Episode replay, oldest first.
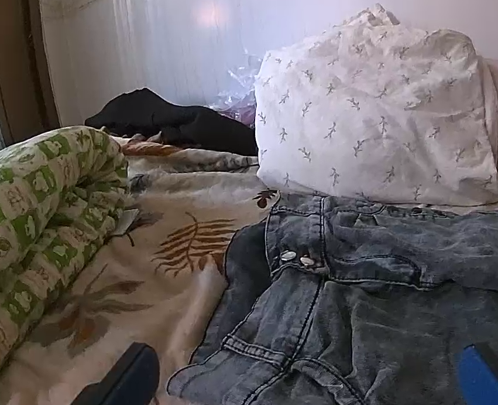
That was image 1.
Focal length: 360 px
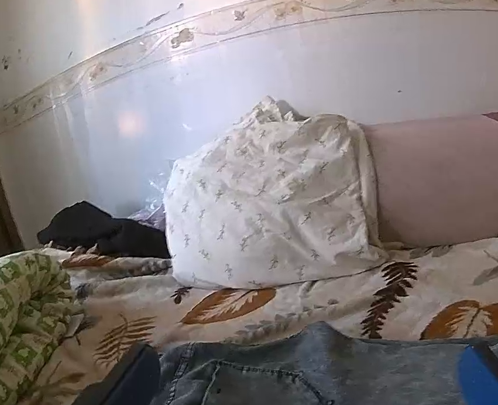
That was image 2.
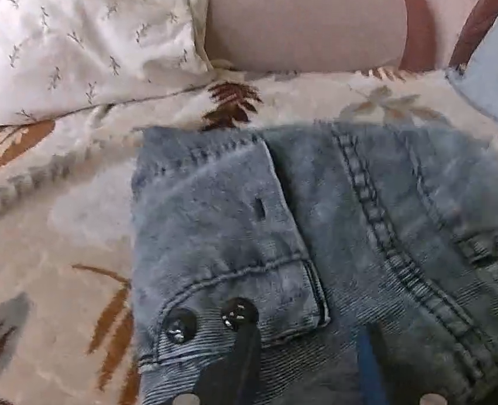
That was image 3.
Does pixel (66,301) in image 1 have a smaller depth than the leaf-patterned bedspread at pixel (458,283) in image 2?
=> yes
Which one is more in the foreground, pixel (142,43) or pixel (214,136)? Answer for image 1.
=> pixel (214,136)
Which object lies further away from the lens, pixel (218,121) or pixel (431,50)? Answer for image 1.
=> pixel (218,121)
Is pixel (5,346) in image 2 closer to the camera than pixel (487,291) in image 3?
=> no
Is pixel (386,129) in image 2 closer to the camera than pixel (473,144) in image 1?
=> no
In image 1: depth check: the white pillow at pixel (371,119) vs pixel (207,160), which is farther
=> pixel (207,160)
